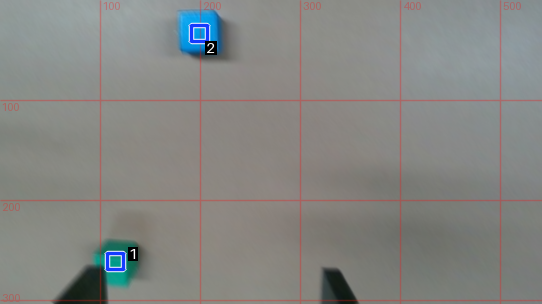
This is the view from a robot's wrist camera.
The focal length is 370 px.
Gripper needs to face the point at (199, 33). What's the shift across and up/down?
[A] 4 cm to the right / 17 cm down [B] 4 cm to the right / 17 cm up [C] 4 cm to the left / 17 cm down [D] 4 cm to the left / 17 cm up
D
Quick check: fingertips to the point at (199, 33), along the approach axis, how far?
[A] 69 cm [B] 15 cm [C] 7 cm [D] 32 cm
D
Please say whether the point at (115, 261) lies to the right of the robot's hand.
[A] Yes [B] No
B
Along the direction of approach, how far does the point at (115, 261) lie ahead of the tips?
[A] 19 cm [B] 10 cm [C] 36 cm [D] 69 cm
C
